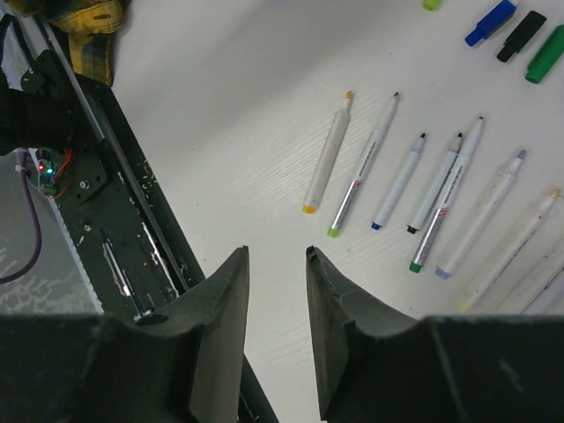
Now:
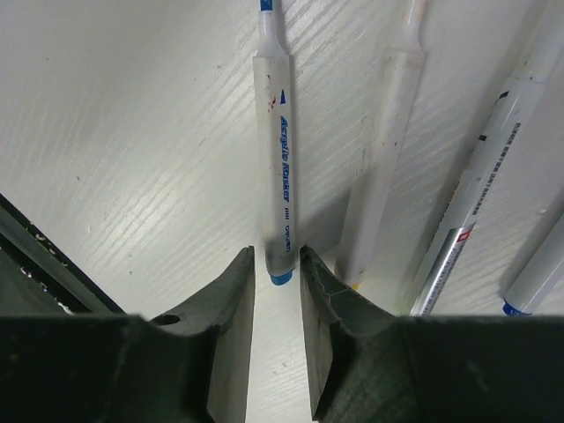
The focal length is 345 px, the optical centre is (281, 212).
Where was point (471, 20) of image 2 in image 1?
[364, 109]
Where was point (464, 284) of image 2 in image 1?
[357, 215]
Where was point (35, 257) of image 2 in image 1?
[140, 194]
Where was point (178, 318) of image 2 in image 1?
on the gripper
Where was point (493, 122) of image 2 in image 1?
[368, 142]
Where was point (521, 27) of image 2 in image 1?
[379, 114]
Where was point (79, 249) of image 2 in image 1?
[173, 188]
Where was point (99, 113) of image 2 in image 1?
[217, 120]
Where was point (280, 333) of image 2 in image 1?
[268, 245]
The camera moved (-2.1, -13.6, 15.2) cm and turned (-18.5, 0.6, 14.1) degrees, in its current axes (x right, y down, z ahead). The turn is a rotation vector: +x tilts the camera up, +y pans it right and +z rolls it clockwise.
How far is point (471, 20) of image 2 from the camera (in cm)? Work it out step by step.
Same point in image 1: (364, 109)
Lens distortion: small
Corrected for the turn = (364, 109) rotated by (18.5, -0.6, -14.1) degrees = (327, -51)
Parallax in x = 327 - 471 = -144 px
Pixels from centre = 327 - 281 = 46 px
Depth = (focal length * move right - pixels from centre * move ahead) / parallax = (345 * (-2.1) - 46 * 15.2) / (-144) = (-724.5 - 699.2) / (-144) = -1423.7 / (-144) = 9.9 cm
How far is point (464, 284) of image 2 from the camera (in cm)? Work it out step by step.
Same point in image 1: (357, 215)
Lens distortion: small
Corrected for the turn = (357, 215) rotated by (18.5, -0.6, -14.1) degrees = (342, 81)
Parallax in y = 81 - 284 = -203 px
Pixels from centre = 81 - 212 = -131 px
Depth = (focal length * move down - pixels from centre * move ahead) / parallax = (345 * (-13.6) - (-131) * 15.2) / (-203) = (-4692 - (-1991.2)) / (-203) = -2700.8 / (-203) = 13.3 cm
